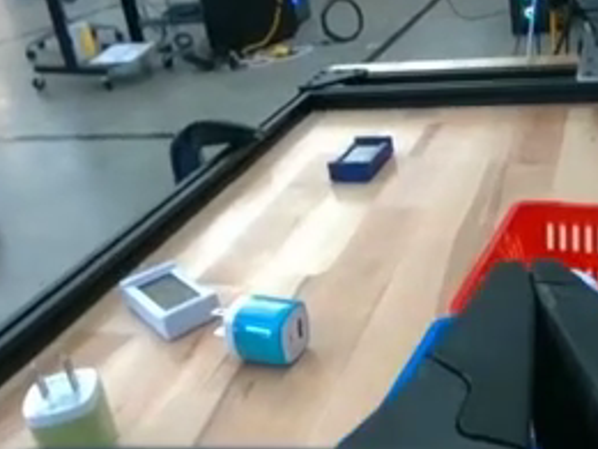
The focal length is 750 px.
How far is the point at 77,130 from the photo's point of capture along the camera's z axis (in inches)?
147.46

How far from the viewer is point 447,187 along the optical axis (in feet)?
1.854

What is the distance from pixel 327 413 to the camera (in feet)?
1.201

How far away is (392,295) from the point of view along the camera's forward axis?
44.4cm

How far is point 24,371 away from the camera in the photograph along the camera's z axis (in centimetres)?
45.5

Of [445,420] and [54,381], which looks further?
[54,381]

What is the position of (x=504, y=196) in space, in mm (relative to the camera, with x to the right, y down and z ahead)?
(150, -20, 530)

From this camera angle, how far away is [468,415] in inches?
2.42

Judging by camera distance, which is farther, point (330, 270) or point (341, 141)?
point (341, 141)

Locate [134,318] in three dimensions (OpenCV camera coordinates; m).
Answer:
(-0.094, 0.055, 0.481)

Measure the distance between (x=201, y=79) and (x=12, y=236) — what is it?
1.690 meters

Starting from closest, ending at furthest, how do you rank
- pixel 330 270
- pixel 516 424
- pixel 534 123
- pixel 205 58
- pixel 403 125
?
pixel 516 424 < pixel 330 270 < pixel 534 123 < pixel 403 125 < pixel 205 58

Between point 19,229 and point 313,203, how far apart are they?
8.000 feet

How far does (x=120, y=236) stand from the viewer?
1.819ft

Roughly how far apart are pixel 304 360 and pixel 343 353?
2.1 cm

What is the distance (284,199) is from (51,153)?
3.129 m

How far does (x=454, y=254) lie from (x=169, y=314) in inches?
6.84

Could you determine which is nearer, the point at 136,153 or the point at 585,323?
the point at 585,323

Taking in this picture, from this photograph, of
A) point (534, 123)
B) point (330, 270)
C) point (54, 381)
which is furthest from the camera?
point (534, 123)

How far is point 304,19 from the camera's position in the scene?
476.8 cm

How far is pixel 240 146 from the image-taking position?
26.75 inches

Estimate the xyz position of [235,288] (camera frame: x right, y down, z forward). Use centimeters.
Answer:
(-3.7, 3.9, 49.0)

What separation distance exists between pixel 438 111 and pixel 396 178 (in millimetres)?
159
